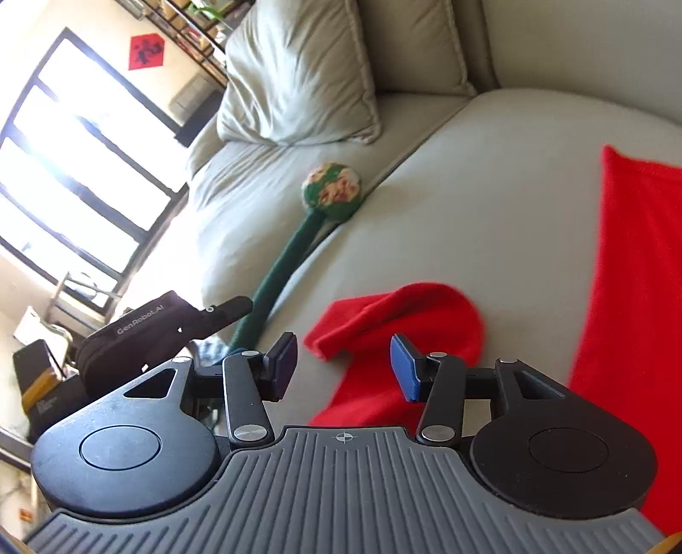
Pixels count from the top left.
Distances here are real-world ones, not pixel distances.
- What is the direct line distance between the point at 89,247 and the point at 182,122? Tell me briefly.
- Just about 1.67 meters.
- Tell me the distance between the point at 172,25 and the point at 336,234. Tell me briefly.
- They're about 2.74 meters apart.
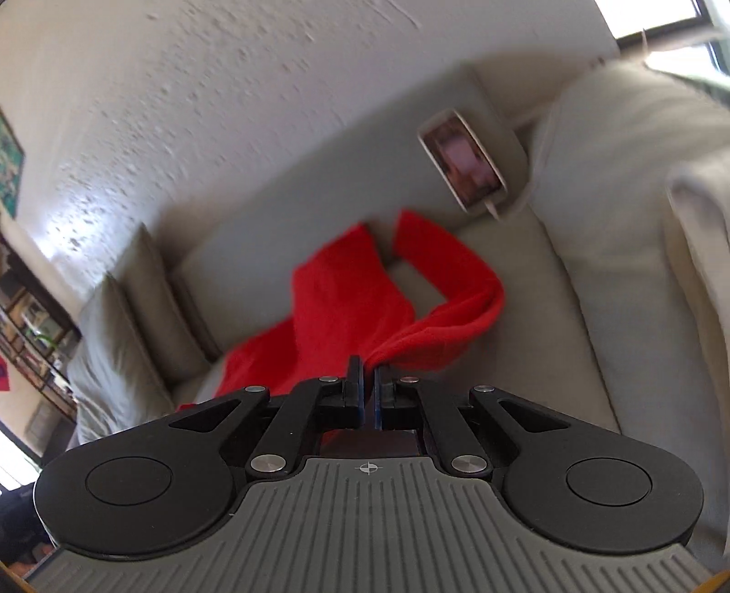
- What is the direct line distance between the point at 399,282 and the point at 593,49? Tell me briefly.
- Just about 0.65 meters.
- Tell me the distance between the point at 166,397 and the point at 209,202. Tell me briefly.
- They're about 0.54 meters apart.
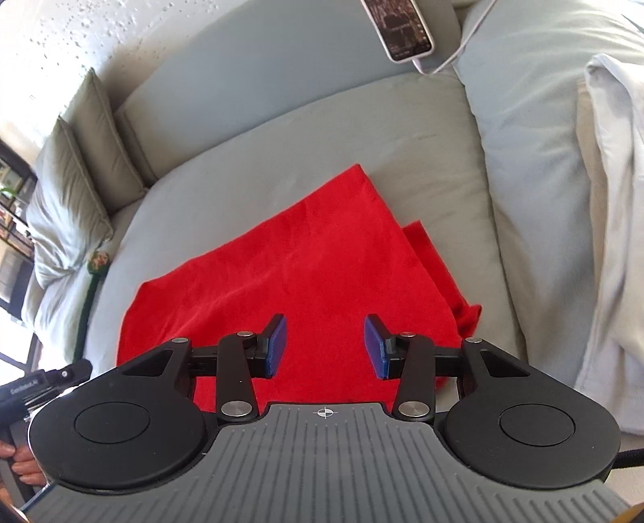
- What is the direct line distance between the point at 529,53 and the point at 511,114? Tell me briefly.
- Just about 0.10 meters.
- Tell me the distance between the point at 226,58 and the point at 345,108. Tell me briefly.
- They're about 0.31 meters apart.
